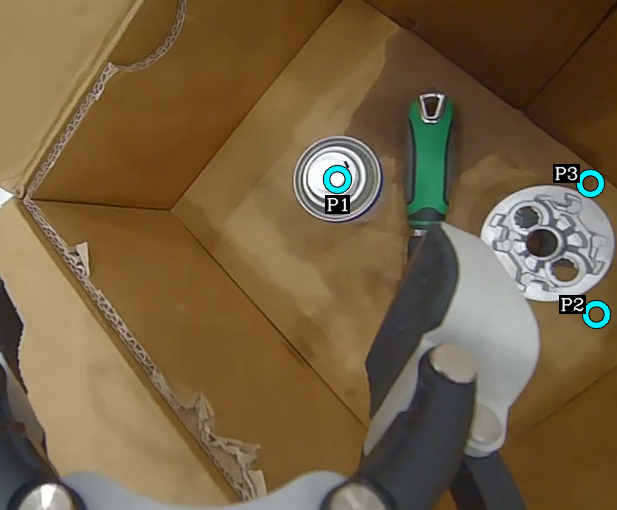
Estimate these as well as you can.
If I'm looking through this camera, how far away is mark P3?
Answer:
I'd say 0.276 m.
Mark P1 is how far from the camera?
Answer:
Estimated at 0.202 m.
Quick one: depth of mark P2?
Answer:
Depth: 0.280 m.
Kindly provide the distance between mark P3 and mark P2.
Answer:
The distance is about 0.078 m.
